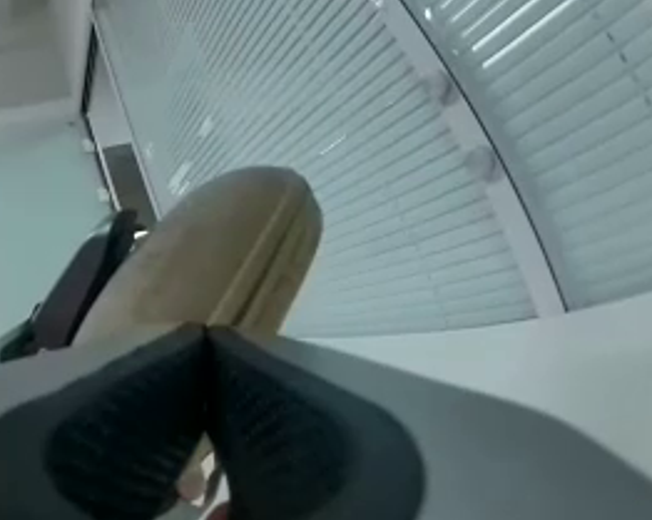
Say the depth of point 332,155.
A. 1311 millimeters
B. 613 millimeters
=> B
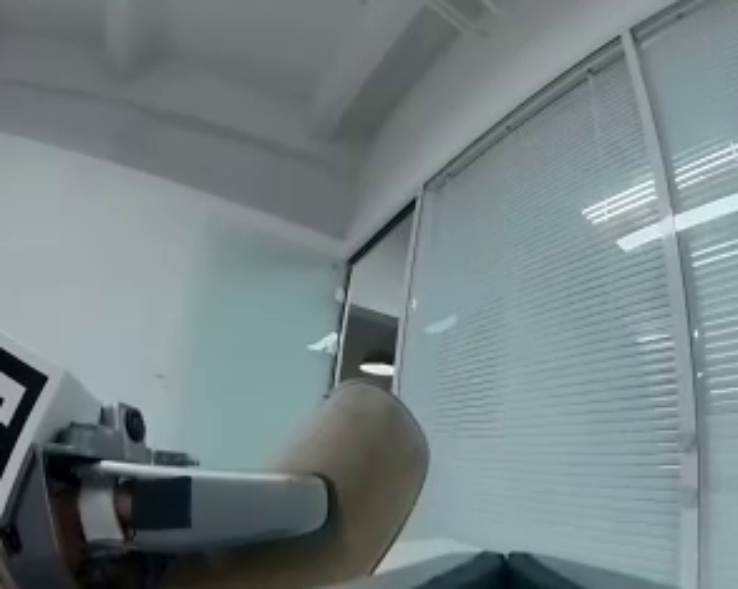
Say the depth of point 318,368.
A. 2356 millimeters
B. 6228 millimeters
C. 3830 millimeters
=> A
